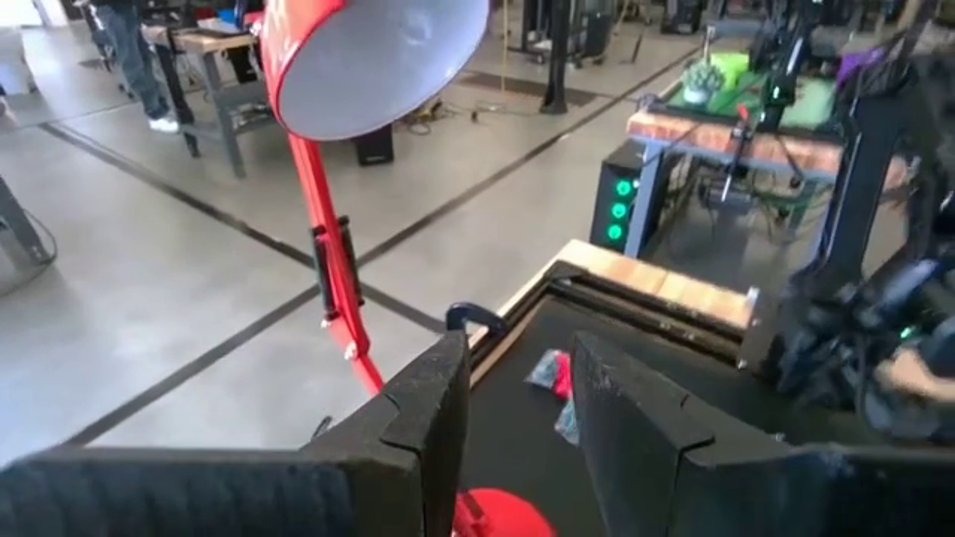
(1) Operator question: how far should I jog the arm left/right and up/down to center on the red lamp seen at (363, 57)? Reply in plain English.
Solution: Aiming the tool tip at the red lamp seen at (363, 57) without moving forward requires 2.8 inches to the left and 3.0 inches up.
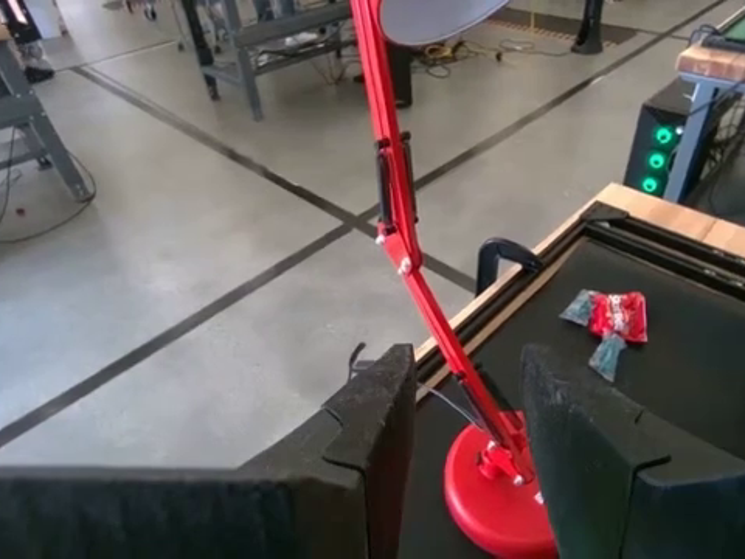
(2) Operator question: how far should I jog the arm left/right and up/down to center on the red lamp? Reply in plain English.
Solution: Aiming the tool tip at the red lamp without moving forward requires 2.0 inches to the right and 11.5 inches down.
